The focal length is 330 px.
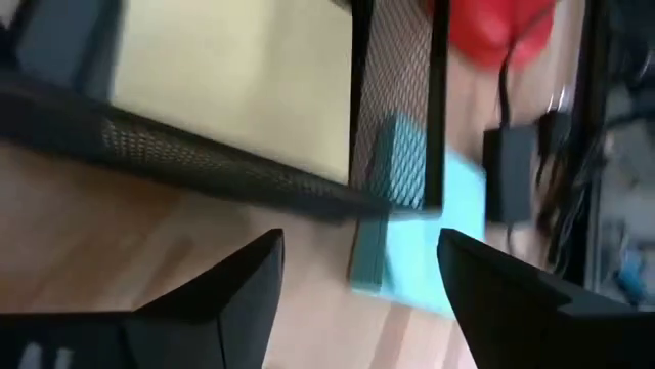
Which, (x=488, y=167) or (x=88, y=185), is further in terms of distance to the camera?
(x=488, y=167)

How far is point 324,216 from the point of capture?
0.123 metres

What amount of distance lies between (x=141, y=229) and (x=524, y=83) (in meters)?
0.262

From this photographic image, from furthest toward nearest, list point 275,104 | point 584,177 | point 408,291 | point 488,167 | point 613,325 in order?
point 584,177, point 488,167, point 408,291, point 275,104, point 613,325

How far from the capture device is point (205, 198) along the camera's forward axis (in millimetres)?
104

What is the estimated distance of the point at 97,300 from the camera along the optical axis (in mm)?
86

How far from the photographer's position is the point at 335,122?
0.400ft

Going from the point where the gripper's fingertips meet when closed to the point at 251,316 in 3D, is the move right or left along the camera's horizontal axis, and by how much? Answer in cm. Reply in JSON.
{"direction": "left", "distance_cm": 2.9}

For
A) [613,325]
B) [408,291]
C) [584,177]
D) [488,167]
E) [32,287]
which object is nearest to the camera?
[613,325]

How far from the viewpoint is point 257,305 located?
0.079m

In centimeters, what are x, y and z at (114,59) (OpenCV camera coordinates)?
(-6.0, -3.4, 8.9)

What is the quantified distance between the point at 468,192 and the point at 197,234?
0.469 feet

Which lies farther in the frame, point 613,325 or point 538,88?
point 538,88

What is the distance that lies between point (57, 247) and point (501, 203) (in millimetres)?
193

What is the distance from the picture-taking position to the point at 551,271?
22.4 cm

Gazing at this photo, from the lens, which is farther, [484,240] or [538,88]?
[538,88]

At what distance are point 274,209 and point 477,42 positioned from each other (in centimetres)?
16.7

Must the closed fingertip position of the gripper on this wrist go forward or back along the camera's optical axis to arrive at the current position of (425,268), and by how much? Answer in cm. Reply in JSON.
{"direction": "forward", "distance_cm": 4.2}

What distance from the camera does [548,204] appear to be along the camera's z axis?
0.238 meters

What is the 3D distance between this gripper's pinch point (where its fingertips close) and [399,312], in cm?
5.5

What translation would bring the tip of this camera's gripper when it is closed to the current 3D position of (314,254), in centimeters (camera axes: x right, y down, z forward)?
(-1.8, 0.7, 1.6)

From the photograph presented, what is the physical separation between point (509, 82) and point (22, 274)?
26.6cm

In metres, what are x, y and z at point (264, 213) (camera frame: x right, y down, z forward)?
(-0.024, 0.010, 0.115)

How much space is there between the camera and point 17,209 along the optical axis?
79mm

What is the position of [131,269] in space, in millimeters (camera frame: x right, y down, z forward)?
(-56, 23, 90)

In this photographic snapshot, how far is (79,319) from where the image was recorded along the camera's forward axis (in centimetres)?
3.5

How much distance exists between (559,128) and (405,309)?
19.2 centimetres
